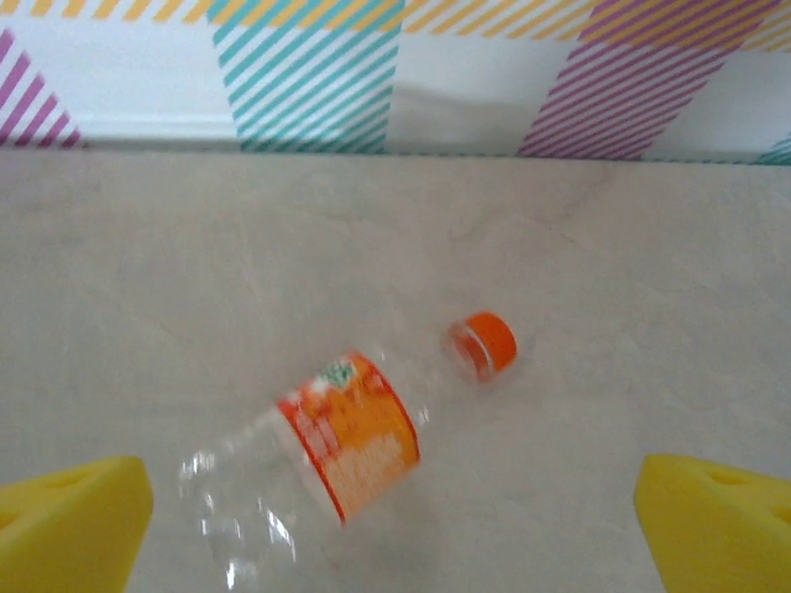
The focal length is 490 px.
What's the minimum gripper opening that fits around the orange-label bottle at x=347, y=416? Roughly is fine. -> 40 mm.
